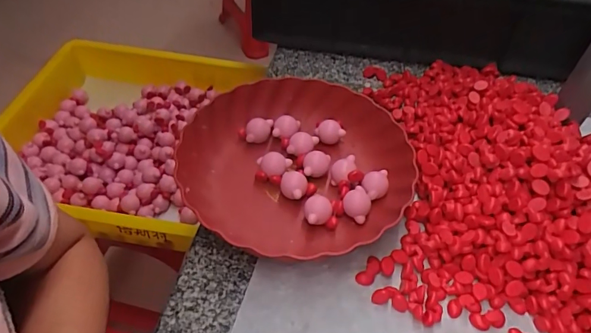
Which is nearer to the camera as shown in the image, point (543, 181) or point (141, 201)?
point (543, 181)

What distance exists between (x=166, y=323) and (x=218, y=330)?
0.05 metres

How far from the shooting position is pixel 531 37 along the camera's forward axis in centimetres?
58.3

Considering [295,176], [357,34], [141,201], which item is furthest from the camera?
[141,201]

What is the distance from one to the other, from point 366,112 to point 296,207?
147mm

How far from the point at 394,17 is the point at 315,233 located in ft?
1.07

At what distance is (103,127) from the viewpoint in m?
0.84

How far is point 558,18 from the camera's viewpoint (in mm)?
555

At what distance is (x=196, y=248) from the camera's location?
42.2 centimetres

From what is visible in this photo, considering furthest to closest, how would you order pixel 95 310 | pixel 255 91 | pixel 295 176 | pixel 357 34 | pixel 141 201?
pixel 141 201 → pixel 357 34 → pixel 255 91 → pixel 295 176 → pixel 95 310

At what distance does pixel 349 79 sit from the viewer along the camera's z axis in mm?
609

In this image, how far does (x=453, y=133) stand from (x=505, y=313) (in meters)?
0.20

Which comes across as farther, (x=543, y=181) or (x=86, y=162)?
(x=86, y=162)

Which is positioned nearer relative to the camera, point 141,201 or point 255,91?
point 255,91

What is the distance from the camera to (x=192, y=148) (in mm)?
466

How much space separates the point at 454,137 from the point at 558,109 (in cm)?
12.3

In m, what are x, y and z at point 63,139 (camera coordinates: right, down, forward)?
(-0.436, -0.051, 0.807)

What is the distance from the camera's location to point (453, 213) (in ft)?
1.38

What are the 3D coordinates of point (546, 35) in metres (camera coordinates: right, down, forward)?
(0.336, -0.175, 0.575)

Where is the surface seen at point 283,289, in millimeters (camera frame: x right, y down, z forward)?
(-11, 114, 399)

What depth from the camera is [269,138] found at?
0.51 meters

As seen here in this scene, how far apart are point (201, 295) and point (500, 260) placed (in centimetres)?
27.8

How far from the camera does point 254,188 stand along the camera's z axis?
0.47m
